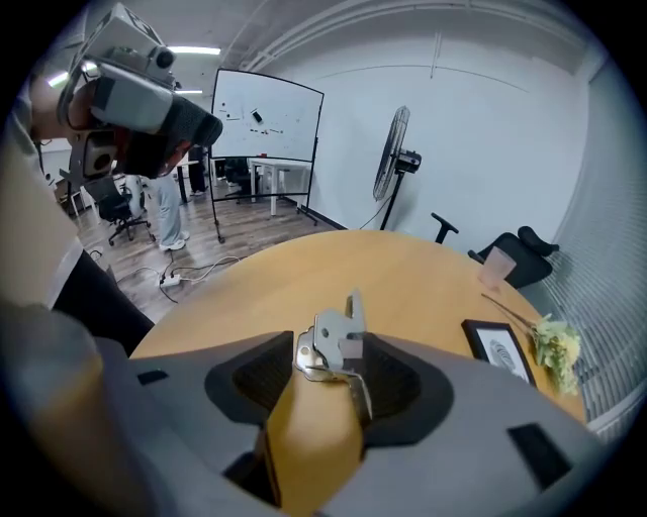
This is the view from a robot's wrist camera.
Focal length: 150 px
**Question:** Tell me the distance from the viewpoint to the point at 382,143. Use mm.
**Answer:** 1375

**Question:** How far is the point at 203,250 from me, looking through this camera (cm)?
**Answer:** 134

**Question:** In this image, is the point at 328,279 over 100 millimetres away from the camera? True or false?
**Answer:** true

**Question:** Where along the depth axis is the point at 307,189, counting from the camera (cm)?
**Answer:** 241

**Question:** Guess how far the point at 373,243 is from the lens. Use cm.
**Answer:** 37

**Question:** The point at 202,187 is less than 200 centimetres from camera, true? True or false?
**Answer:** false

